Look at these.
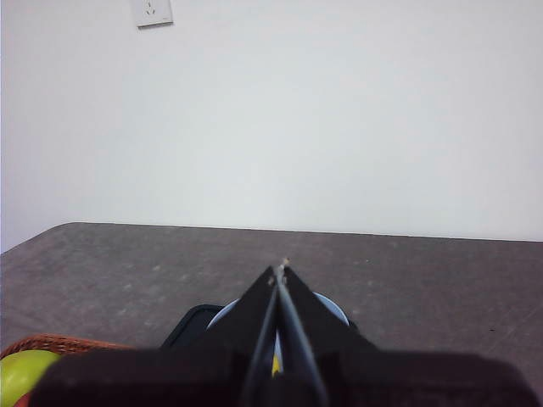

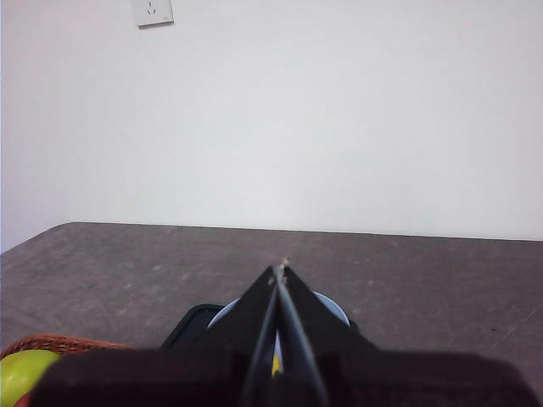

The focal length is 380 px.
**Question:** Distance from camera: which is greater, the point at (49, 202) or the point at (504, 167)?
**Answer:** the point at (49, 202)

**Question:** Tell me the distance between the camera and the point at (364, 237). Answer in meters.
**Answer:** 0.80 m

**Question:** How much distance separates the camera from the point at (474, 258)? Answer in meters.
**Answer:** 0.69 m

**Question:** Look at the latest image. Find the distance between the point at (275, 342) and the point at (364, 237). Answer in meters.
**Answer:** 0.71 m

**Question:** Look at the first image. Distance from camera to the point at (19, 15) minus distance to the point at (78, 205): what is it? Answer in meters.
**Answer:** -0.15 m

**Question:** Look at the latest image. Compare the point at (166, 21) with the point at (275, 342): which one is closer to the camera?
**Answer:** the point at (275, 342)

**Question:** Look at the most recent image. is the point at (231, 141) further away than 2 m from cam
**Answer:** no

